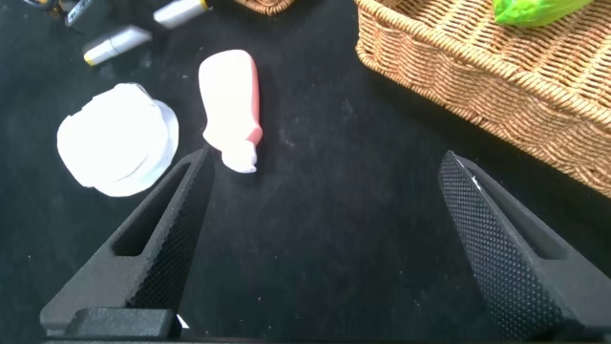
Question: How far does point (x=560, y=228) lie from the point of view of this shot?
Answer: approximately 21.3 cm

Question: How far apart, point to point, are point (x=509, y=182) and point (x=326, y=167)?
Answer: approximately 13.9 cm

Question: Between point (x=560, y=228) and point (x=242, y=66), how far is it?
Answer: approximately 27.9 cm

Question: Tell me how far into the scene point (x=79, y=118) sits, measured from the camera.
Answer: approximately 29.0 cm

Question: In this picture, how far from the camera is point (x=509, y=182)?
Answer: approximately 23.0 cm

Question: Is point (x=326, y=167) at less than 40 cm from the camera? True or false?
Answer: true

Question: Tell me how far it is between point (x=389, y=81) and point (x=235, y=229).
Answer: approximately 18.6 cm

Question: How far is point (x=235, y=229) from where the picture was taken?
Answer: approximately 25.9 cm

